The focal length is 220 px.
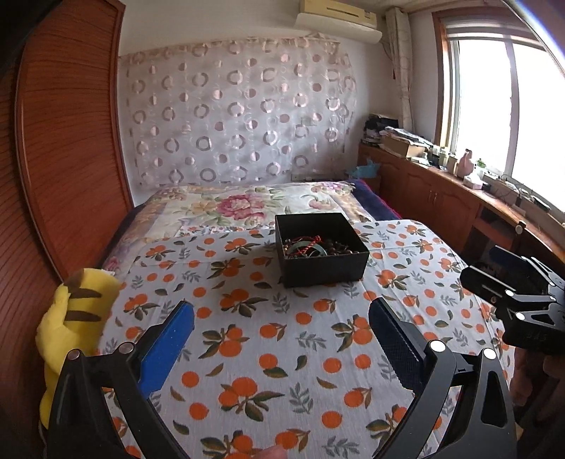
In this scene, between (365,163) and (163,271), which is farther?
(365,163)

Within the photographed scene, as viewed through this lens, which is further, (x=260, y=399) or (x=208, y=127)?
(x=208, y=127)

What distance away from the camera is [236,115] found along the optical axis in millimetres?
1758

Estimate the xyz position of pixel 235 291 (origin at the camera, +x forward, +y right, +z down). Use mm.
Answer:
(313, -69, 75)

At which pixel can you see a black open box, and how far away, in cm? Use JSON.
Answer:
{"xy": [324, 269], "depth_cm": 30.5}

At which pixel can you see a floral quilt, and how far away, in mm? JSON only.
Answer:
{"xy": [247, 205], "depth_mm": 1190}

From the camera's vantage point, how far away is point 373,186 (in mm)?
1876

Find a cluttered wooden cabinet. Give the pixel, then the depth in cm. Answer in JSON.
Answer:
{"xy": [441, 198], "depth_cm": 120.1}

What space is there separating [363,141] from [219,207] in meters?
1.781

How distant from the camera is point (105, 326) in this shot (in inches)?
8.93

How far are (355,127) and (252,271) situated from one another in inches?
88.08

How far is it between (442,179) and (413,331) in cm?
158.3

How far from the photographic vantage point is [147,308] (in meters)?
0.270

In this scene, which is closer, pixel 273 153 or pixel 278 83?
pixel 278 83

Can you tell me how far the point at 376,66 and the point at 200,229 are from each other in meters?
2.390

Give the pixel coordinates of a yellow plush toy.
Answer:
(73, 310)

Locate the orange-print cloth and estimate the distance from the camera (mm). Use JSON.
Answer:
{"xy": [267, 357], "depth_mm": 225}

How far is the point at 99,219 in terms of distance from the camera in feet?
2.481

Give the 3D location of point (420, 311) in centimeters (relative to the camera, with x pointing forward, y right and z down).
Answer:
(27.0, 21.1, 10.8)

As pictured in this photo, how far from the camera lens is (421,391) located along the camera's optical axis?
0.141ft

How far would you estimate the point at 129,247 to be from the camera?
719 mm

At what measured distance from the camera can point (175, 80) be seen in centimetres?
141.4
